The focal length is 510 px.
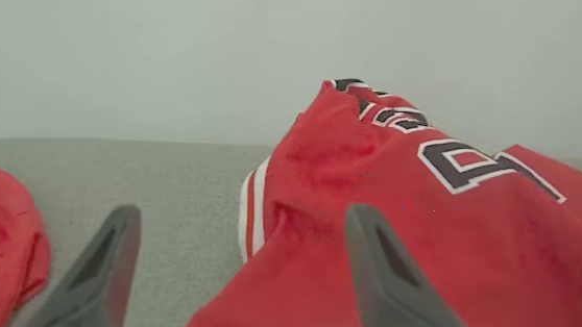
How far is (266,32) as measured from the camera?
1.956 feet

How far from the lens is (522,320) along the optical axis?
21.1 centimetres

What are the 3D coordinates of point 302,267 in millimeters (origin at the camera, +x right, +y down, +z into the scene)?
(5, 45, 221)

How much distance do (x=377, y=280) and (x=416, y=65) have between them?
56.7cm

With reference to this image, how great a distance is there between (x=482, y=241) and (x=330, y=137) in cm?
7.8

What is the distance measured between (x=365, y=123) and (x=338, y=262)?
7.0cm

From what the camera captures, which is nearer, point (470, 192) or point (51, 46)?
point (470, 192)

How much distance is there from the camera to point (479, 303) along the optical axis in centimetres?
21.1

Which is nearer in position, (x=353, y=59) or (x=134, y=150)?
(x=134, y=150)

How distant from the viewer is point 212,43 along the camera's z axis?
0.60m

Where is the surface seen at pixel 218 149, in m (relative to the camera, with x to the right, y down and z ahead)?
(-0.065, -0.012, 0.454)

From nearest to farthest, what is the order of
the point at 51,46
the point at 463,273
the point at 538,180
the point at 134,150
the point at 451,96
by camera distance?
the point at 463,273
the point at 538,180
the point at 134,150
the point at 51,46
the point at 451,96

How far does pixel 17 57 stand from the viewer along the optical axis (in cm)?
58.4

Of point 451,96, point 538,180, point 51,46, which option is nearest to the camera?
point 538,180

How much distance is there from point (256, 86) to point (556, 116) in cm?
37.0

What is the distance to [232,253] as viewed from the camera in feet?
0.99

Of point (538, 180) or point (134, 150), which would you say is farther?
point (134, 150)

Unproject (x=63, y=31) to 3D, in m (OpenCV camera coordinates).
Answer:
(-0.264, -0.154, 0.577)

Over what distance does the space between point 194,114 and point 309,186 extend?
0.43 m

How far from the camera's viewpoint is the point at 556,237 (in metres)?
0.22

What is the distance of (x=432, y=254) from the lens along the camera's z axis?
0.714ft

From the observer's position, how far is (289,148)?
0.23m

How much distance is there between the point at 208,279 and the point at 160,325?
1.64 inches
